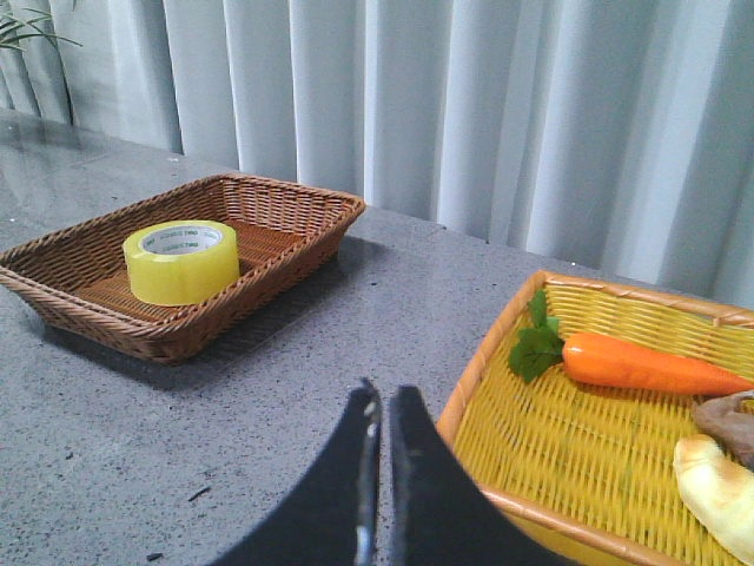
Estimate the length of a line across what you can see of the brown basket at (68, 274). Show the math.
True size: about 34.1 cm
Edge pixels: (46, 323), (364, 206)
Size in the image = sqrt((364 - 46)^2 + (323 - 206)^2) = 339 px
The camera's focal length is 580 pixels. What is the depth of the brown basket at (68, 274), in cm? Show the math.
Depth = focal length * true size / size in the image = 580 * 34.1 / 339 = 58.3 cm
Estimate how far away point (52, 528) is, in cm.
35.8
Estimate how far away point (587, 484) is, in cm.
38.6
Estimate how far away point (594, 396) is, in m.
0.468
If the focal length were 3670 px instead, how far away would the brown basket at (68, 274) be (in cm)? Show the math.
Depth = focal length * true size / size in the image = 3670 * 34.1 / 339 = 369.2 cm
